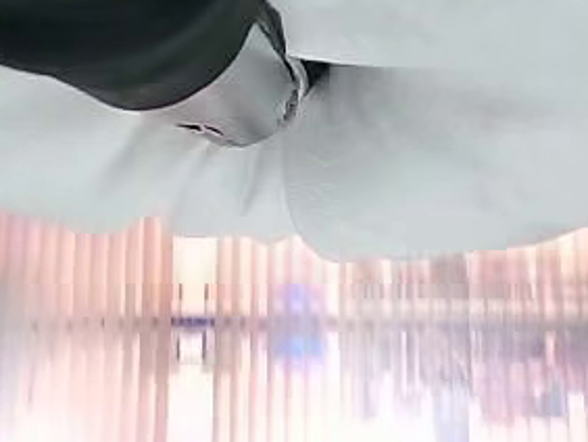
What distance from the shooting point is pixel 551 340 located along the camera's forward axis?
1.529 meters

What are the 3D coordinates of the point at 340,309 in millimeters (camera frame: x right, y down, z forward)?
(108, 198, 1521)

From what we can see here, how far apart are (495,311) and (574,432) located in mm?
320

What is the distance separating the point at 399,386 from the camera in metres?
1.531

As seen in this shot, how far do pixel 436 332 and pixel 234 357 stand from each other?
462 mm

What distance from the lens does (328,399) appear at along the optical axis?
1534 mm

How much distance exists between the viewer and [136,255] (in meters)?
1.526

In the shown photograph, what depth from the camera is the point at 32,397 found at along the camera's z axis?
1.553 meters

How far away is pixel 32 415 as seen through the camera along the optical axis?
5.099ft

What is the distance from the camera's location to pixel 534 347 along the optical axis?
60.21 inches

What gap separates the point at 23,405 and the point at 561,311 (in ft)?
4.053

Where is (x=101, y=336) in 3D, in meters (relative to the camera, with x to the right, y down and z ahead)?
(-0.434, 0.257, 1.540)

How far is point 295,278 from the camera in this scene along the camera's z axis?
151.9cm

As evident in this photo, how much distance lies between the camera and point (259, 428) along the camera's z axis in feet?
5.055

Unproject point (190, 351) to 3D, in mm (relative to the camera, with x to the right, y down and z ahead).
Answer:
(-231, 290, 1537)
